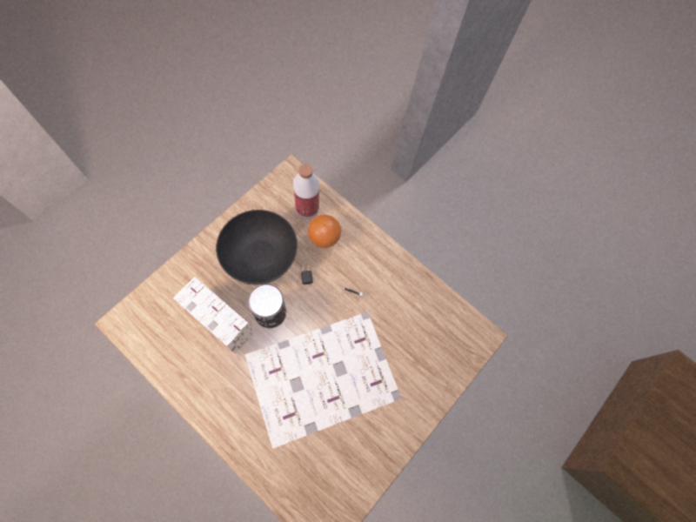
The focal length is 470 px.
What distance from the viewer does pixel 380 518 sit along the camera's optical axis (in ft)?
5.86

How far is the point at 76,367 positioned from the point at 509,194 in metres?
2.06

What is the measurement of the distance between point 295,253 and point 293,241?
43mm

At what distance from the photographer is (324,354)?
42.56 inches

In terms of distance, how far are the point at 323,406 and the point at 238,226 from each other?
18.32 inches

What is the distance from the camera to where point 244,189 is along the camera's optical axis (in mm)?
2242

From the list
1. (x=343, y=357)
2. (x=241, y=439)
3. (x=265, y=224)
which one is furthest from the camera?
(x=265, y=224)

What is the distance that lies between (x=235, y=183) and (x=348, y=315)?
1349mm

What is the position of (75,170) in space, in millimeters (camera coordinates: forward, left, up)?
(2107, 1210, 399)

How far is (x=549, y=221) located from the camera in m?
2.28

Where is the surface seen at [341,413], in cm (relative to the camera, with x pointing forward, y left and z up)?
(103.8, 1.4, -33.4)

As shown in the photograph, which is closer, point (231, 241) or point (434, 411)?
point (434, 411)

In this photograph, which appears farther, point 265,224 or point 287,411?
point 265,224

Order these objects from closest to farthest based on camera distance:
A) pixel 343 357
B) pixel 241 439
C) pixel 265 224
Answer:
pixel 241 439 → pixel 343 357 → pixel 265 224

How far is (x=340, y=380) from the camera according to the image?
3.486 feet

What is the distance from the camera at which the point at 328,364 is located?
1073 mm

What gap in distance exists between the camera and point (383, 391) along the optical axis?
3.478 feet

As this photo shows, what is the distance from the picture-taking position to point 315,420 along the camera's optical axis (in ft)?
3.38

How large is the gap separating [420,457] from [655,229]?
1.58 meters

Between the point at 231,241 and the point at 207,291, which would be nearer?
the point at 207,291

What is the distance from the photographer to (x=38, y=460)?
1786 mm

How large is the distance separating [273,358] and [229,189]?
1351 millimetres

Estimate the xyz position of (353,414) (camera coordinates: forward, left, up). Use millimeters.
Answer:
(1039, -12, -336)
